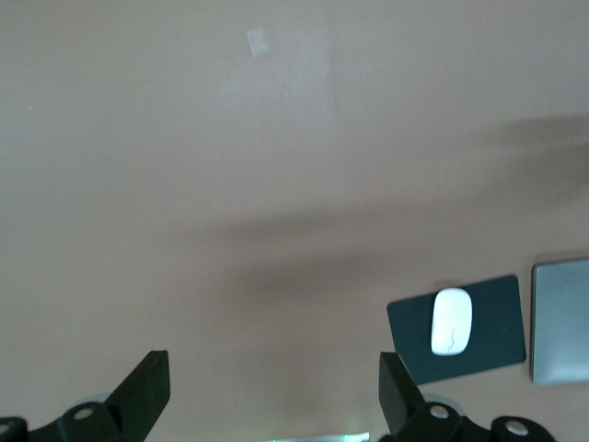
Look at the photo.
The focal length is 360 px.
> How wide is the white mouse at (453, 321), so I know how far to open the claw in m? Number only.
0.061
> In this picture, how far from the camera is the white mouse at (453, 321) in m? Number only.
0.547
> Where along the depth axis is the silver laptop at (561, 321), counting from the camera in m? Number only.
0.557
